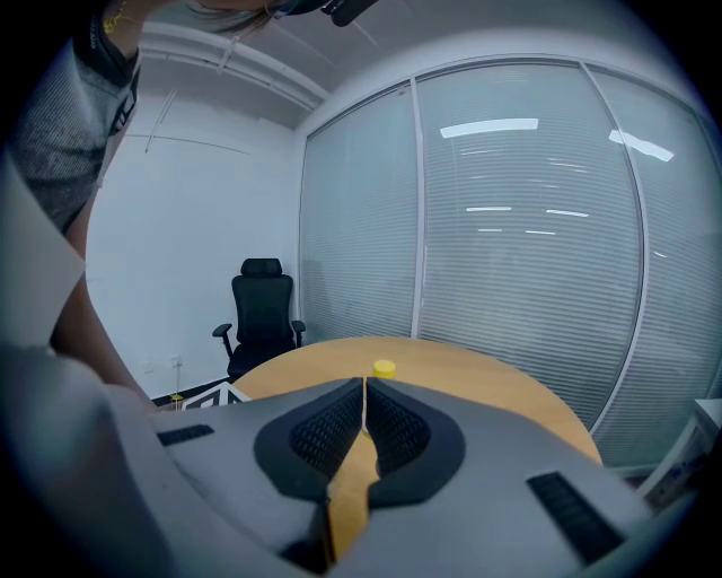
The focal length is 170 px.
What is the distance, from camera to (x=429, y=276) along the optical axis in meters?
0.772

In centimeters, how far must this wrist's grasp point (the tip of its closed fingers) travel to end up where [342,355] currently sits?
54.9

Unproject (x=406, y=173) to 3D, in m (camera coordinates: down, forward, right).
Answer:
(-0.602, 0.775, 0.224)

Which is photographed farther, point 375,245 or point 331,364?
point 375,245

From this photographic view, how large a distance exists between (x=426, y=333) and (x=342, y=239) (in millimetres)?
756

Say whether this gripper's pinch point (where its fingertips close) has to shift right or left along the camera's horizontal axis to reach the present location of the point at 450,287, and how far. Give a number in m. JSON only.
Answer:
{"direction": "right", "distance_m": 0.397}

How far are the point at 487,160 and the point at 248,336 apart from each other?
1.816 meters

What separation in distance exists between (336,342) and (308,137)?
1769 millimetres

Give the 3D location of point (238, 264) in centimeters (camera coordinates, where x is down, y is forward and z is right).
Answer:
(-19.7, 120.1, -101.3)

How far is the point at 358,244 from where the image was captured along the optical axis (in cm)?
100.7

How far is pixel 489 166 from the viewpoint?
544 mm

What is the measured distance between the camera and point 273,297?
4.181 feet

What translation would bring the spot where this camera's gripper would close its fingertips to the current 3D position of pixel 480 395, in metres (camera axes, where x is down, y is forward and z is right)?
(0.243, 0.267, 0.330)

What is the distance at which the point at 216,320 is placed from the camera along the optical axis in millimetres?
1098

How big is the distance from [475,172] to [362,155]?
688 mm

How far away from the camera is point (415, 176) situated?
0.751 m

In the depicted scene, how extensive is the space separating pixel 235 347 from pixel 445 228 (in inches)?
68.01

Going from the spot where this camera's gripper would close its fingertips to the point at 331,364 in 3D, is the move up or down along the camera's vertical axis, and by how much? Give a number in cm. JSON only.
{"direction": "down", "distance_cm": 20.2}

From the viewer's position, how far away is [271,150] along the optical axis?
1.223m

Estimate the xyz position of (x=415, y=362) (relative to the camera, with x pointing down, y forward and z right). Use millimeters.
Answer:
(264, 567, 186)

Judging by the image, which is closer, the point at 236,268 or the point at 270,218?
the point at 236,268

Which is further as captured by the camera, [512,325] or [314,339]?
[314,339]

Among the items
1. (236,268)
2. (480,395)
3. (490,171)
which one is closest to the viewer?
(480,395)

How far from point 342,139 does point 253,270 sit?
3.964 feet

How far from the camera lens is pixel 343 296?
1.117 metres

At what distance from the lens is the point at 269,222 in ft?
4.405

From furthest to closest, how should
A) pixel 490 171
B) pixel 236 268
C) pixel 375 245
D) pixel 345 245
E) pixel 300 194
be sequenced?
pixel 300 194 → pixel 236 268 → pixel 345 245 → pixel 375 245 → pixel 490 171
